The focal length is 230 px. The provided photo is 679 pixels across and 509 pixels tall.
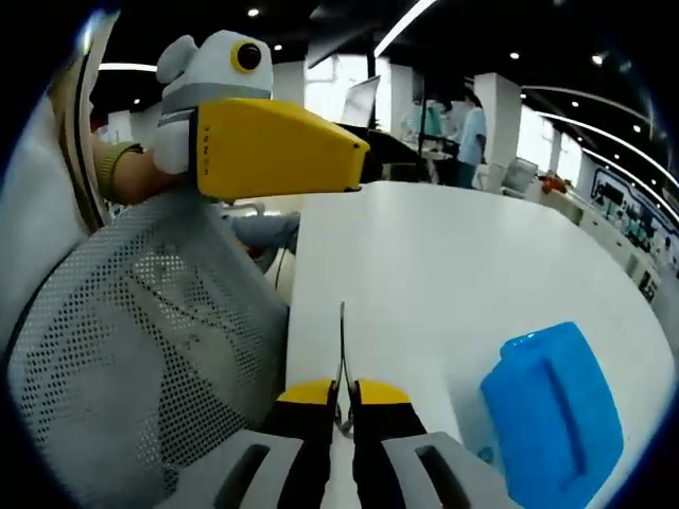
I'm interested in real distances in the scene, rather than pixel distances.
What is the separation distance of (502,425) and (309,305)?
8.34 inches

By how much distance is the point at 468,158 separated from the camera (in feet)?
5.37

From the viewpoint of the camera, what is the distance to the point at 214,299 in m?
0.14

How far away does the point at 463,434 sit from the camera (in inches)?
4.63

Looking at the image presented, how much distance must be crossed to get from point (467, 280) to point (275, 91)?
14.322 ft

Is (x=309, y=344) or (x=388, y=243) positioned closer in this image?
(x=309, y=344)

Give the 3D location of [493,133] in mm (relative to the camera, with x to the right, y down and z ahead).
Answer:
(2364, -2170, 2403)

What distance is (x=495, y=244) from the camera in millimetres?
348

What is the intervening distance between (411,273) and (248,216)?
85.1 centimetres

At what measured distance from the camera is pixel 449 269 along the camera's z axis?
0.28 meters

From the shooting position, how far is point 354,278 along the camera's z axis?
0.869 feet

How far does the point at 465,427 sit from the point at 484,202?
2.140 feet

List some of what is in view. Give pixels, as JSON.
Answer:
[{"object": "mesh chair", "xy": [160, 351]}, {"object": "tweezers", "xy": [342, 339]}]

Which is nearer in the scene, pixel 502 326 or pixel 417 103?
pixel 502 326

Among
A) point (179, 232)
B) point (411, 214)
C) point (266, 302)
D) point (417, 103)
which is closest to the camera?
point (179, 232)

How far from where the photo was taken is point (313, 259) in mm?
295

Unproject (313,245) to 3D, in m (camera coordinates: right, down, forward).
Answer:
(-0.042, -0.038, 0.322)

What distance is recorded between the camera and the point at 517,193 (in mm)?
1454
